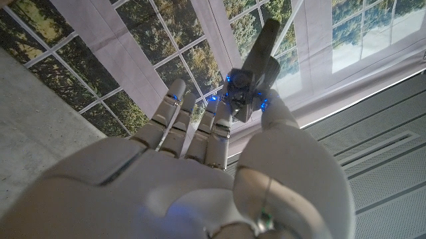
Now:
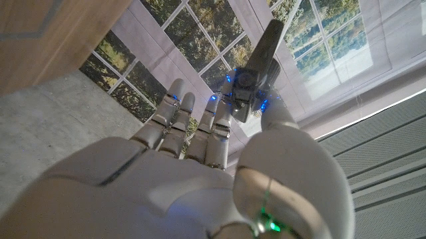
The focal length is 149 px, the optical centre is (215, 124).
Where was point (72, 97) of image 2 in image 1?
out of view
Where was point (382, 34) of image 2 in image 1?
[309, 66]
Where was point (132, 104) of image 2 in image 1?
[62, 86]
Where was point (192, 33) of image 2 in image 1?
[150, 22]
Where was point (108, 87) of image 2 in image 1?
[26, 59]
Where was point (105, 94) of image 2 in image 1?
[20, 67]
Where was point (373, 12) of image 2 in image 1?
[304, 47]
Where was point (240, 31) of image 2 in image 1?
[200, 34]
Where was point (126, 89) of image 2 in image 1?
[55, 66]
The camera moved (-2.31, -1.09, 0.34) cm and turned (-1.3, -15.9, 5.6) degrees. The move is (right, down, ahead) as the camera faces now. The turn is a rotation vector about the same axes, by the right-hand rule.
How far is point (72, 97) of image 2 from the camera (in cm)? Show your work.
Same point in image 1: out of view, so can't triangulate
Estimated depth ≈ 53.7 cm
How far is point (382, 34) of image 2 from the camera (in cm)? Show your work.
Same point in image 1: (309, 66)
Lens distortion: small, but non-square pixels can throw off triangulation
Estimated depth ≈ 52.1 cm
